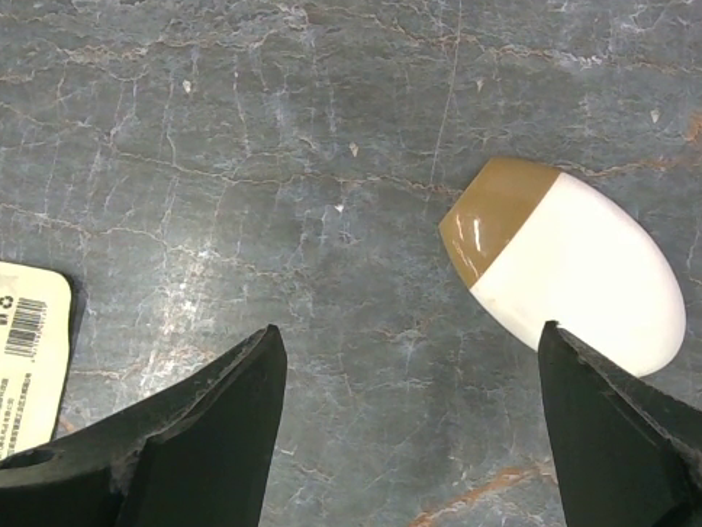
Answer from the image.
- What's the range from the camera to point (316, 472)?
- That's 0.244 metres.
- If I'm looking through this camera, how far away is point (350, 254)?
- Close to 0.251 metres.
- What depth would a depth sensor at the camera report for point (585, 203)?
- It's roughly 0.221 metres from the lens.
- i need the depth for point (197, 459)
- About 0.093 metres from the camera.
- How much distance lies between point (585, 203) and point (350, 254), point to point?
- Best guess: 0.092 metres.
